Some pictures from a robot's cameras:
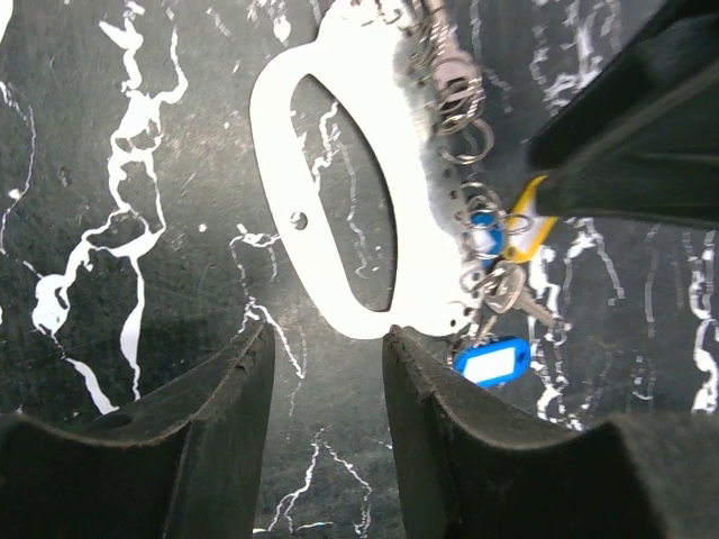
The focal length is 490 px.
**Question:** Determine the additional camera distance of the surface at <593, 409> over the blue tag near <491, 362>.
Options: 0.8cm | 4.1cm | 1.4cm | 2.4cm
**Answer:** 4.1cm

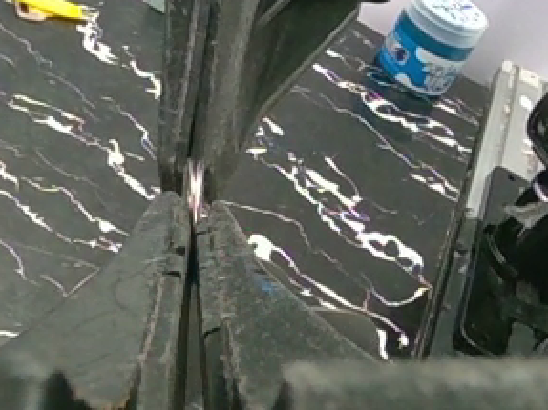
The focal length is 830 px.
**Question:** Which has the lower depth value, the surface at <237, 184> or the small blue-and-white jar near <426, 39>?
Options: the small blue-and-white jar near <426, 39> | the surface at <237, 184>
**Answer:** the surface at <237, 184>

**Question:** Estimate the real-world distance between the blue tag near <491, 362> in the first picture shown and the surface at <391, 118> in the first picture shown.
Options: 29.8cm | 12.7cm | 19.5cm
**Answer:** 12.7cm

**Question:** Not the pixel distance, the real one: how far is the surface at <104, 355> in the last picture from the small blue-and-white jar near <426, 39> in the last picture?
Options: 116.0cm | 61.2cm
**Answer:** 61.2cm

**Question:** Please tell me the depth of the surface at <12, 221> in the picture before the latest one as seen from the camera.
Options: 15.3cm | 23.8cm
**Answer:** 15.3cm

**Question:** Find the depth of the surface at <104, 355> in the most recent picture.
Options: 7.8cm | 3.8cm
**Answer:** 7.8cm

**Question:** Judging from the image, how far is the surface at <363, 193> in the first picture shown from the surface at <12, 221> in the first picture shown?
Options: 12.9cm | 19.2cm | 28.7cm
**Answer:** 12.9cm

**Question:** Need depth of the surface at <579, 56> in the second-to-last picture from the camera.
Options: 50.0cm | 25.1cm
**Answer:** 25.1cm

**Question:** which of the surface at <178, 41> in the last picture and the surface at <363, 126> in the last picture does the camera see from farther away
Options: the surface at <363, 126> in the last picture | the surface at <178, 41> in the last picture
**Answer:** the surface at <363, 126> in the last picture

